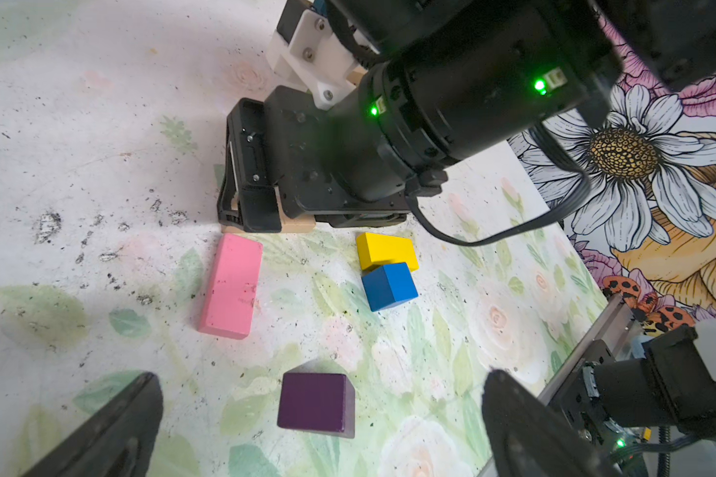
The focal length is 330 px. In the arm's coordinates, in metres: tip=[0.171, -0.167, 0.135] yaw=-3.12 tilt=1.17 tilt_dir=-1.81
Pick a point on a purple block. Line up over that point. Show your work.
Purple block: pixel (318, 397)
Going straight down, the gripper lands at: (200, 428)
Offset right in the picture ≈ 0.063 m
Offset up in the picture ≈ 0.015 m
Picture right, in the arm's axes = (cos(yaw), sin(yaw)) = (cos(-3.12), sin(-3.12)) = (-1.000, -0.022)
Picture up, in the arm's axes = (-sin(yaw), cos(yaw)) = (0.022, -1.000)
Move = offset right * picture right + offset up * picture up = 0.063 * (-1.000, -0.022) + 0.015 * (0.022, -1.000) = (-0.063, -0.016) m
Target = tip + move = (0.171, -0.167) + (-0.063, -0.016) = (0.108, -0.183) m
Length of the move = sqrt((-0.063)^2 + (-0.016)^2) = 0.065 m
Already lined up (within 0.02 m)? 0.065 >= 0.02, so no
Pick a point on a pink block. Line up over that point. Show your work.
Pink block: pixel (233, 283)
Going straight down, the gripper lands at: (200, 428)
Offset right in the picture ≈ 0.002 m
Offset up in the picture ≈ 0.073 m
Picture right, in the arm's axes = (cos(yaw), sin(yaw)) = (cos(-3.12), sin(-3.12)) = (-1.000, -0.022)
Picture up, in the arm's axes = (-sin(yaw), cos(yaw)) = (0.022, -1.000)
Move = offset right * picture right + offset up * picture up = 0.002 * (-1.000, -0.022) + 0.073 * (0.022, -1.000) = (0.000, -0.073) m
Target = tip + move = (0.171, -0.167) + (0.000, -0.073) = (0.171, -0.240) m
Length of the move = sqrt(0.000^2 + (-0.073)^2) = 0.073 m
Already lined up (within 0.02 m)? 0.073 >= 0.02, so no
